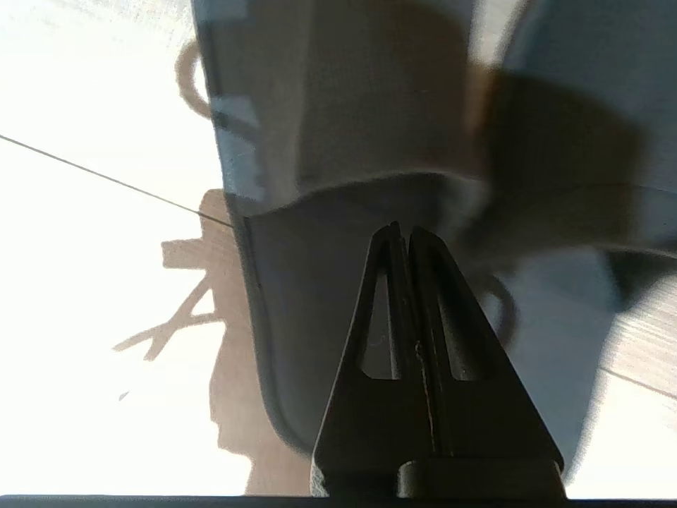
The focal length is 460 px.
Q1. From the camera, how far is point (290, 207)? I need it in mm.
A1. Approximately 185 mm

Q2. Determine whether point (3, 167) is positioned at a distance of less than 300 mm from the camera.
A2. Yes

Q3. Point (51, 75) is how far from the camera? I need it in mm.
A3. Approximately 177 mm

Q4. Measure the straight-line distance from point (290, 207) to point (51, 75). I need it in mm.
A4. Approximately 100 mm

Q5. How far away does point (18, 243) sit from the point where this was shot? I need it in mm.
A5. Approximately 188 mm

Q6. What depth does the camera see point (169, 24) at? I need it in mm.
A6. Approximately 177 mm

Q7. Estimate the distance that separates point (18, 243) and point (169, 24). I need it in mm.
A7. Approximately 104 mm

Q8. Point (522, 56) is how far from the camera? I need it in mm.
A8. Approximately 190 mm

